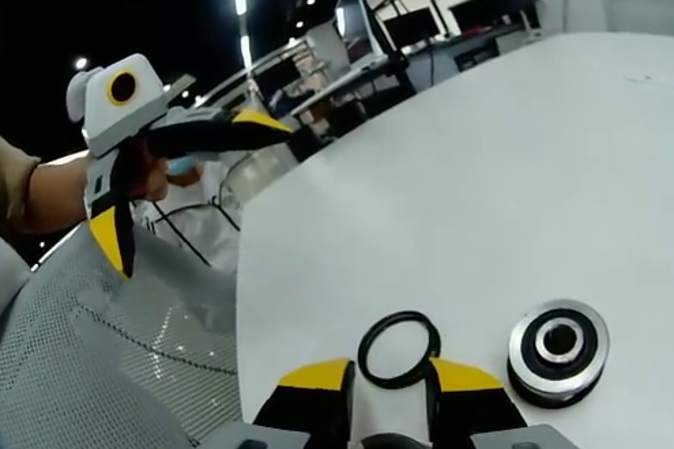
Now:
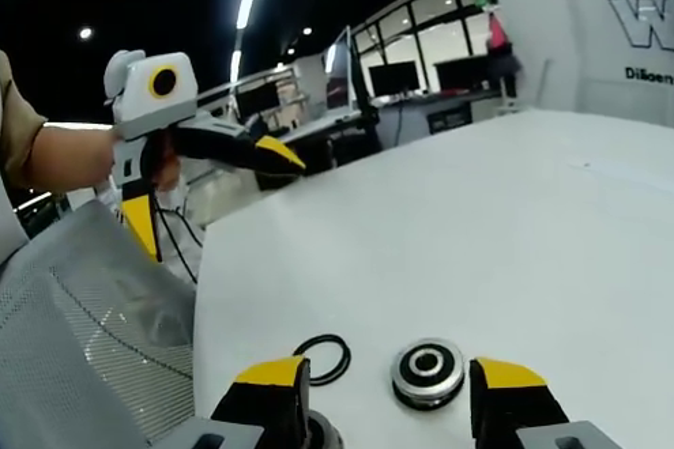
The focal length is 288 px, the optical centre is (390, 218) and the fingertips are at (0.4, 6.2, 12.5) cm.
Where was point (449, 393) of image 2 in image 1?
[593, 380]
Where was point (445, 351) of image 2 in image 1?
[583, 320]
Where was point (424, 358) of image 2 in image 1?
[555, 333]
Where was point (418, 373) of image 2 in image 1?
[549, 357]
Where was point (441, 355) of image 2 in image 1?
[579, 327]
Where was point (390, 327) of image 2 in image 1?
[481, 299]
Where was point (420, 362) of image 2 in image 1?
[549, 340]
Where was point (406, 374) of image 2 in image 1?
[531, 359]
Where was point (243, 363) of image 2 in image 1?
[289, 365]
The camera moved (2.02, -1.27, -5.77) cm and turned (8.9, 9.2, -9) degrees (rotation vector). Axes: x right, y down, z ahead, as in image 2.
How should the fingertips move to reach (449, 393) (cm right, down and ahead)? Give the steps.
In image 1: (593, 380)
Lens distortion: too large to triangulate
Depth ≈ 13.3 cm
Right of the camera ≈ 3.2 cm
Down from the camera ≈ 9.5 cm
From the fingertips = (right, down, depth) − fingertips = (3.2, 9.5, 13.3) − (0.4, 6.2, 12.5) = (2.8, 3.3, 0.8) cm
Between the fingers? no
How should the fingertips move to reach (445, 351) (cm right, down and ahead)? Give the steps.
In image 1: (583, 320)
Lens distortion: too large to triangulate
Depth ≈ 15.2 cm
Right of the camera ≈ 3.2 cm
Down from the camera ≈ 7.7 cm
From the fingertips = (right, down, depth) − fingertips = (3.2, 7.7, 15.2) − (0.4, 6.2, 12.5) = (2.8, 1.5, 2.7) cm
Between the fingers? no
